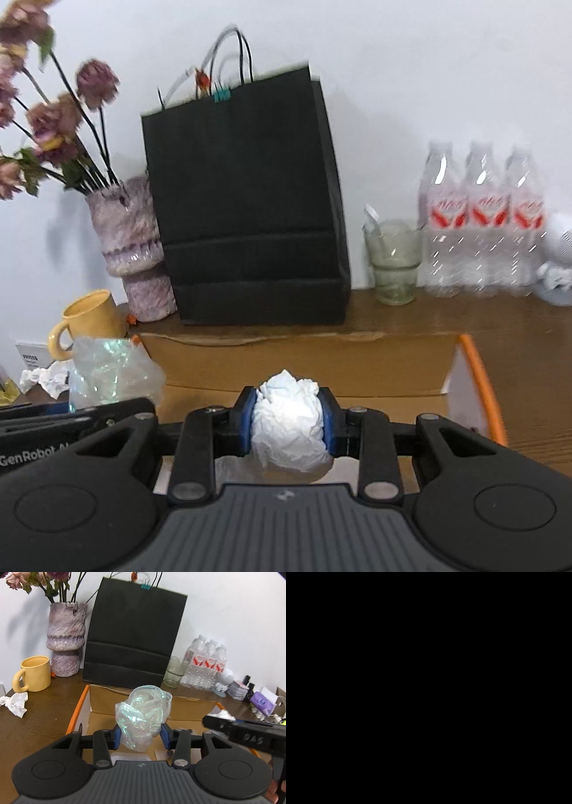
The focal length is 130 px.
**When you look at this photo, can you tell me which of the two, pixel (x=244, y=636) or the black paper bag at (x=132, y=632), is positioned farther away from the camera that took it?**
pixel (x=244, y=636)

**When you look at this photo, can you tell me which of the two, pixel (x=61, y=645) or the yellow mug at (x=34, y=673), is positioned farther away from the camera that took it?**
pixel (x=61, y=645)

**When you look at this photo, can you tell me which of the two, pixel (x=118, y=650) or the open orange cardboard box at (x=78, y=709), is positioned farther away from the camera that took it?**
pixel (x=118, y=650)

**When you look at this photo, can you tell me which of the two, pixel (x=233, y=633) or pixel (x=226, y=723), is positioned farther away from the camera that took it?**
pixel (x=233, y=633)

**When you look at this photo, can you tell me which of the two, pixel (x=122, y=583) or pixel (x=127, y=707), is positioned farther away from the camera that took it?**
pixel (x=122, y=583)

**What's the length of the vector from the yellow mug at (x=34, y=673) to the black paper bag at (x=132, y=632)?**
29.4 cm

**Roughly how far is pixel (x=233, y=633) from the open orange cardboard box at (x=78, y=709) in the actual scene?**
67.9 cm

